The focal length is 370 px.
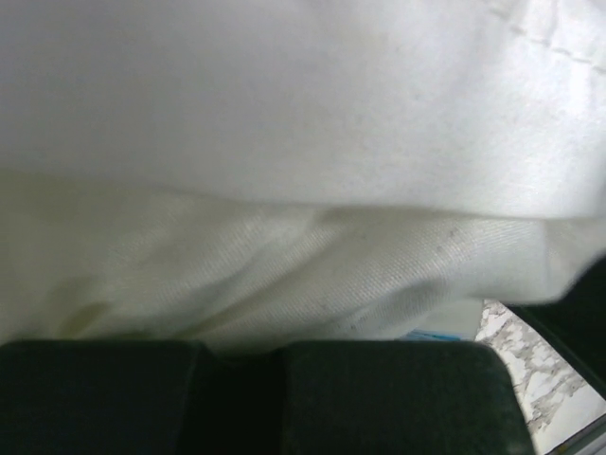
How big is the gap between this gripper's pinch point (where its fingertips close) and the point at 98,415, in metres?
0.120

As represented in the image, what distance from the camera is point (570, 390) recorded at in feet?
1.401

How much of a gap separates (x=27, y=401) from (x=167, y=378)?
1.1 cm

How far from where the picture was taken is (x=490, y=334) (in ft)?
1.180

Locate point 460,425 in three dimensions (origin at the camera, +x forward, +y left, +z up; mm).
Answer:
(29, -12, -15)

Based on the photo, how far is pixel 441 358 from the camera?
0.034m

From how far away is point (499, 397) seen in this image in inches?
1.19

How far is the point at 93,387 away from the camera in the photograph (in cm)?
3.1

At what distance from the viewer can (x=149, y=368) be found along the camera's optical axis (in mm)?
33

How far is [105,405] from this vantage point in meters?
0.030

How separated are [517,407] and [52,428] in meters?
0.037

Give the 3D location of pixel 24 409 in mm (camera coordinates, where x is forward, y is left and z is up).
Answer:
(30, 23, -14)

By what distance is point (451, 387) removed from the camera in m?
0.031

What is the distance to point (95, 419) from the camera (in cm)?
2.9

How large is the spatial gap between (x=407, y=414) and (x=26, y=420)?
3.1 centimetres

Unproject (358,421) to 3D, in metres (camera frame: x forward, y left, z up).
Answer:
(0.029, -0.004, -0.015)

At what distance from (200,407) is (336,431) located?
0.023m
